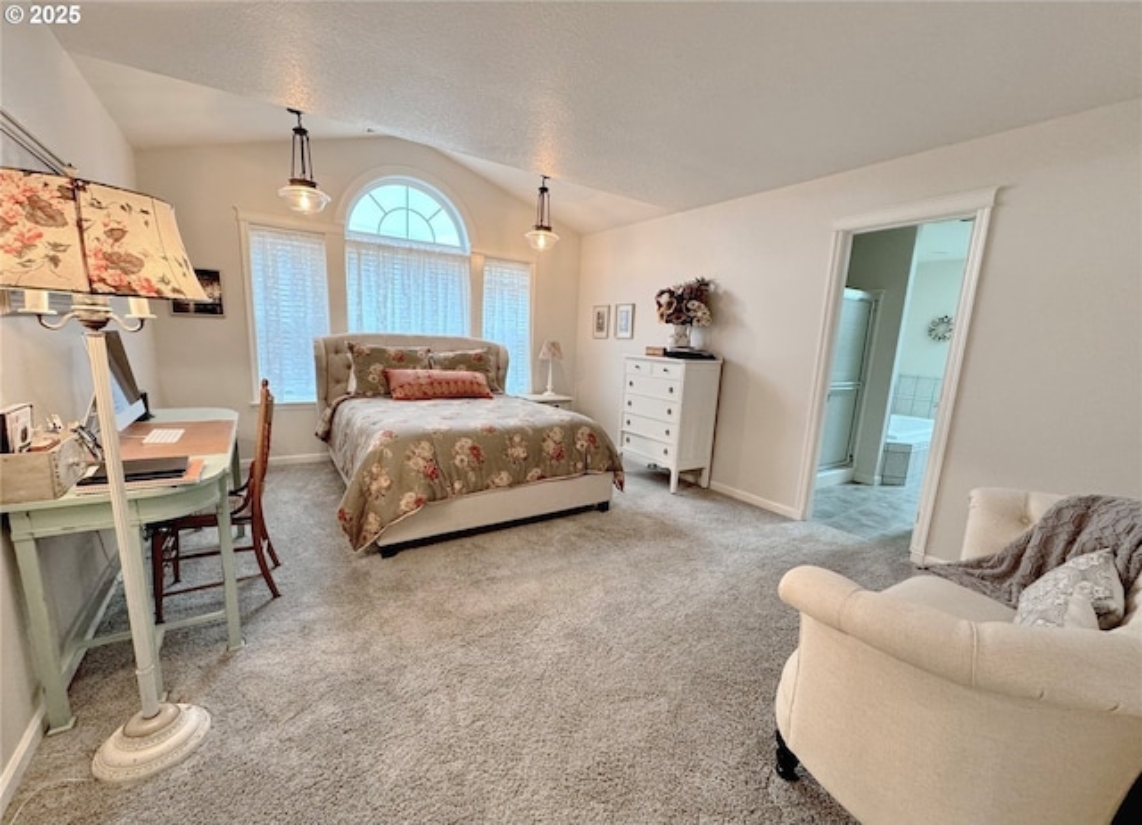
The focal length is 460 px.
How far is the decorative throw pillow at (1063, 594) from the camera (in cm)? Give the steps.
Opposite edges: (1017, 604), (1126, 604)
True span: about 27.3 cm
Span in pixels = 1126 - 1017 = 109 px
Distance = focal length * true span / span in pixels = 460 * 27.3 / 109 = 115.2 cm
